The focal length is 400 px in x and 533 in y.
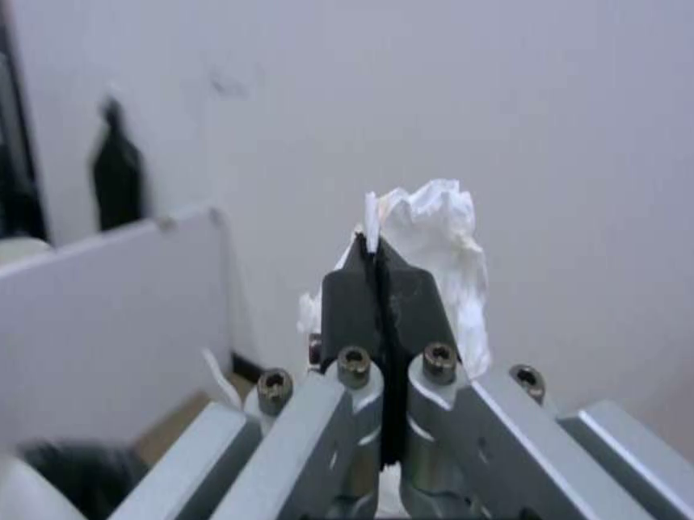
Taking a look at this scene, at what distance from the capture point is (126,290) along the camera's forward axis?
2.925 ft

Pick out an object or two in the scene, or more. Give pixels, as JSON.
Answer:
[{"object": "tissue", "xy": [439, 232]}]

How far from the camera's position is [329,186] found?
92.0cm

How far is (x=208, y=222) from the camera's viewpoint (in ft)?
3.54

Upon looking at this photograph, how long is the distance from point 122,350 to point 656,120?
106.9cm

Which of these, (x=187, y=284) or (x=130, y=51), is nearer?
(x=187, y=284)

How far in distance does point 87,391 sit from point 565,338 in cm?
97.4

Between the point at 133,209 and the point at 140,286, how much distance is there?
466 millimetres

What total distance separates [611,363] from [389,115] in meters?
0.52

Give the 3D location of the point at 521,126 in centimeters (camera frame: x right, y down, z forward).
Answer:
(29.5, -17.1, 68.1)

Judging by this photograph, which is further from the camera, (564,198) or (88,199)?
(88,199)

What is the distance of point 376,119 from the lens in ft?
2.70

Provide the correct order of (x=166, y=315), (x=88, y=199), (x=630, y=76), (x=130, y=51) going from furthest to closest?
(x=88, y=199), (x=130, y=51), (x=166, y=315), (x=630, y=76)

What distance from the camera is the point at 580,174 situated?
65.1cm

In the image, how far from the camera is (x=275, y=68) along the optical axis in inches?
36.67

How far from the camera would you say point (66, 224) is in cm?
174.3

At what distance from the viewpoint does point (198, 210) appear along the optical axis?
1.04 meters

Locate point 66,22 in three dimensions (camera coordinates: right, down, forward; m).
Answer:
(-1.008, -0.641, 1.380)
